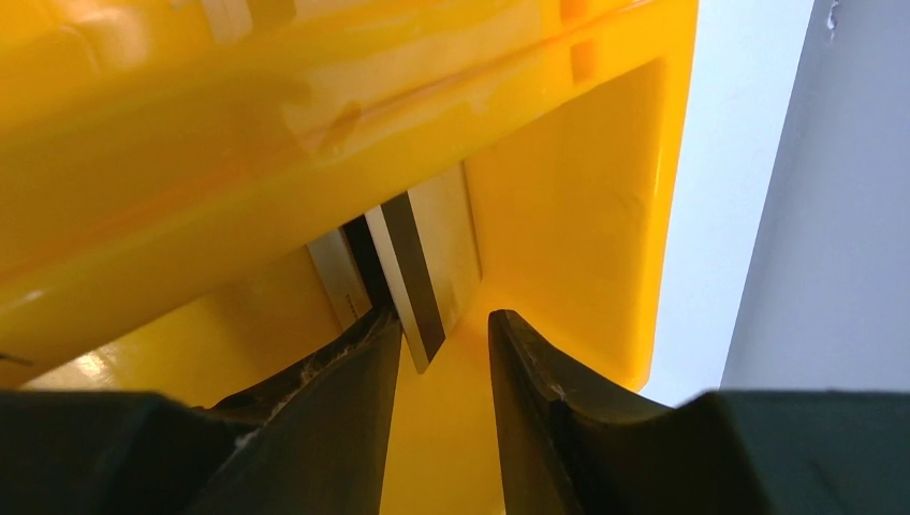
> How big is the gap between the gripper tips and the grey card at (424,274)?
Approximately 0.014 metres.
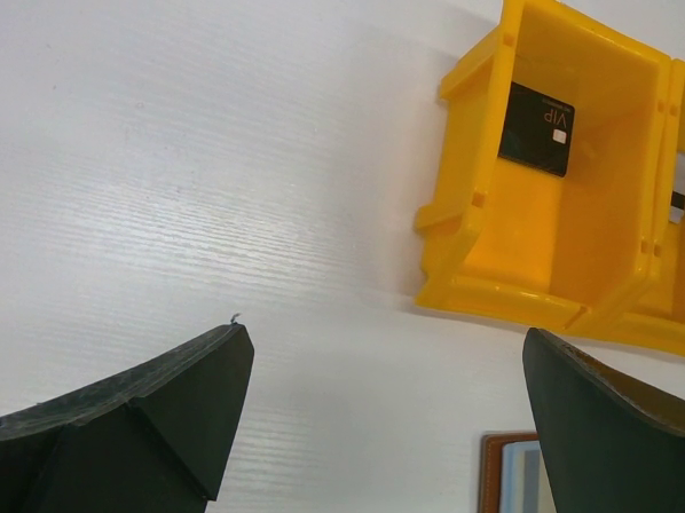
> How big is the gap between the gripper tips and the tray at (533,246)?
Approximately 0.223 metres.
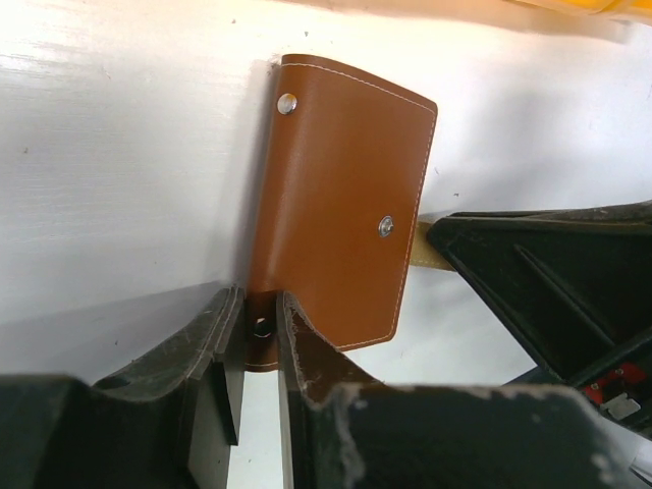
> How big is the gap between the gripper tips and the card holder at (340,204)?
Approximately 0.044 metres.
